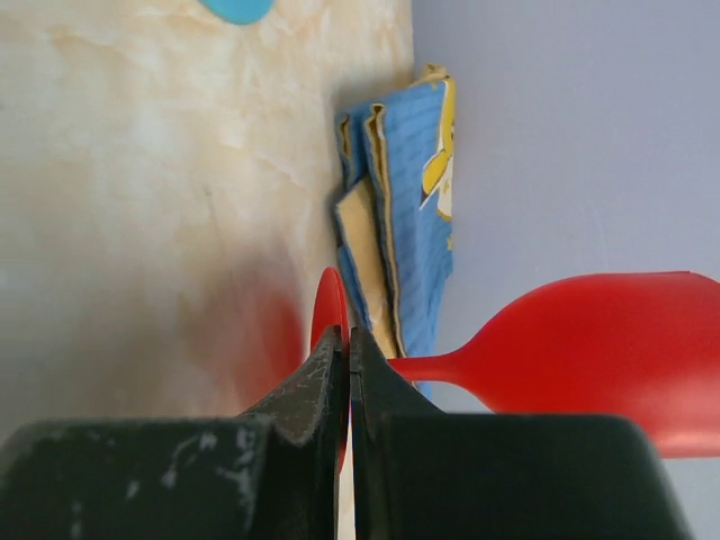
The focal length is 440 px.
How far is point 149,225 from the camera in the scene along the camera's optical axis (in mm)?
112

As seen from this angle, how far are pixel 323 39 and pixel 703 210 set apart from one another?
35.5 centimetres

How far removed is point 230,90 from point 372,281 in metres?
0.12

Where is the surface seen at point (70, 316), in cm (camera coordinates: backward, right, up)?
(-9.3, -6.2, -0.9)

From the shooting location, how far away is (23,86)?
83 millimetres

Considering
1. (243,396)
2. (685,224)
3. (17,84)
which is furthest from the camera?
(685,224)

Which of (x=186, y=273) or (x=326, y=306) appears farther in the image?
(x=326, y=306)

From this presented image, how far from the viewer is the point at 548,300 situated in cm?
17.5

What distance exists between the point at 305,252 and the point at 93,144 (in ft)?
0.34

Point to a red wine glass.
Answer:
[608,360]

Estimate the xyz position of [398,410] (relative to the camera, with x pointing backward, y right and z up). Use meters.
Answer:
(-0.081, 0.007, -0.025)

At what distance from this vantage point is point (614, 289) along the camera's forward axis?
0.564 feet

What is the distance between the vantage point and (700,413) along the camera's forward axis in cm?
14.7

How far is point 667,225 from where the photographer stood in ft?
1.25

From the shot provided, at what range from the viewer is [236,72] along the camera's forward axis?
0.14 metres

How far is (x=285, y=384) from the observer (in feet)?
0.31

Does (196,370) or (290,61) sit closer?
(196,370)

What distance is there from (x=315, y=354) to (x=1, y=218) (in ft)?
0.23
